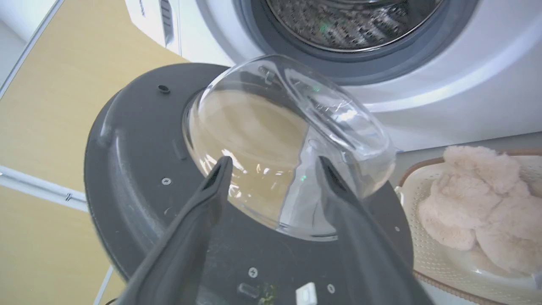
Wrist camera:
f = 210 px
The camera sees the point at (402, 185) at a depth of 48.5 centimeters.
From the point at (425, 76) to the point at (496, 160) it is 17.8 centimeters.
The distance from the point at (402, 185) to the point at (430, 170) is 7.4 centimeters.
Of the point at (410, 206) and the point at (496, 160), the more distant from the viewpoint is the point at (410, 206).
